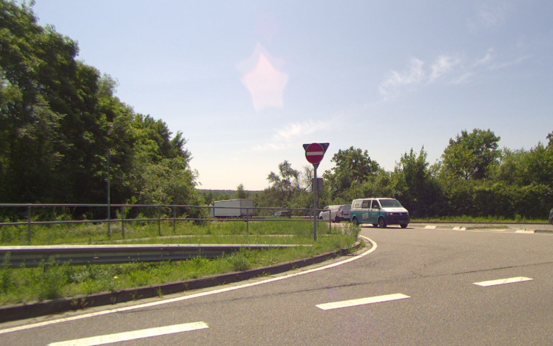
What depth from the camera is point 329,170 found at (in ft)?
187

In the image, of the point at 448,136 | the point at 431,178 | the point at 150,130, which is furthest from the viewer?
the point at 448,136

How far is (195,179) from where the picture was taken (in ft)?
122

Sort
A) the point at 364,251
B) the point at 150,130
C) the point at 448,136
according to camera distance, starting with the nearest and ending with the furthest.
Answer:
the point at 364,251 < the point at 150,130 < the point at 448,136

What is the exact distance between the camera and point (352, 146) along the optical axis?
192ft

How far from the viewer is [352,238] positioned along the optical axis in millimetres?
13204

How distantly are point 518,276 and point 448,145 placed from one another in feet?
155

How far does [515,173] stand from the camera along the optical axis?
3948cm

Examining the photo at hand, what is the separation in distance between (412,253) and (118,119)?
22086 millimetres

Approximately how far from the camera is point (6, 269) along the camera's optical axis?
19.5 feet

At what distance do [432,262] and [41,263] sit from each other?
7016 millimetres

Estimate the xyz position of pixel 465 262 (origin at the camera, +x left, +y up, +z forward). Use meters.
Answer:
(-4.06, -1.84, 8.43)

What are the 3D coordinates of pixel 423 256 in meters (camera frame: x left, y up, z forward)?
(-3.38, -1.86, 9.14)

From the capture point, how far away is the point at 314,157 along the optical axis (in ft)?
39.4

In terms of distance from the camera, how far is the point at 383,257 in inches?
369

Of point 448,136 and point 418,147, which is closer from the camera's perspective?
point 418,147

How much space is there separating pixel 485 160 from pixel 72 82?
135ft

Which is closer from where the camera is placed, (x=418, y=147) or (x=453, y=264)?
(x=453, y=264)

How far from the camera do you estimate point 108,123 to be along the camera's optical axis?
86.5 feet

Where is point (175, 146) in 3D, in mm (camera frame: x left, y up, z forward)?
(10579, 2590, 45168)

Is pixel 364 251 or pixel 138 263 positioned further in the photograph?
pixel 364 251

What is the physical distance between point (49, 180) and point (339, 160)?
3968 cm

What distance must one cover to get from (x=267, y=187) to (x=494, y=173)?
43.2 metres
